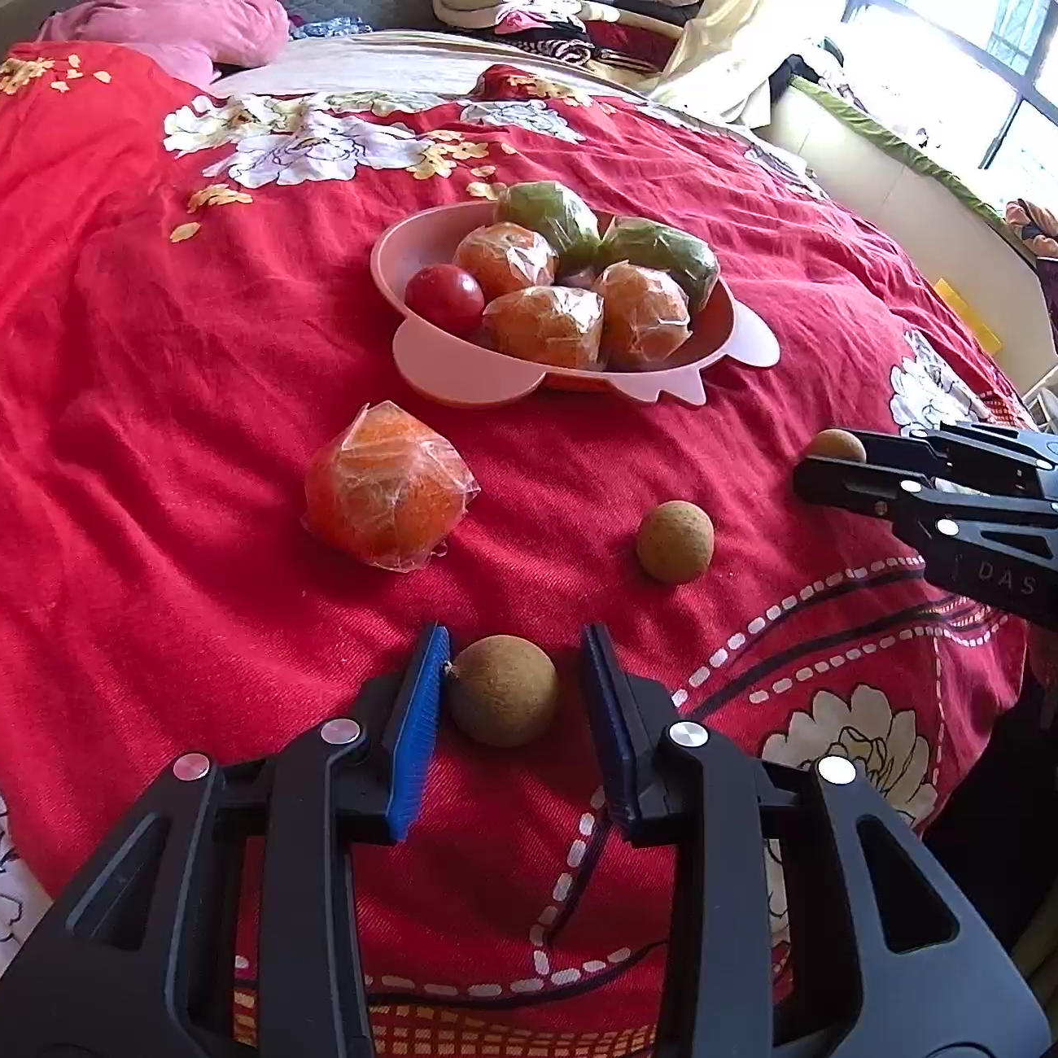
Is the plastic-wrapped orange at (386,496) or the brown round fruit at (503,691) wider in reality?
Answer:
plastic-wrapped orange
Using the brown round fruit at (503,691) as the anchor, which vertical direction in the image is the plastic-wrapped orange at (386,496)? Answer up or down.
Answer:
up
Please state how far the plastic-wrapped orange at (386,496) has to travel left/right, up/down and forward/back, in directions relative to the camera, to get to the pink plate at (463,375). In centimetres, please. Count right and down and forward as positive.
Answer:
[1.3, -3.7, 3.4]
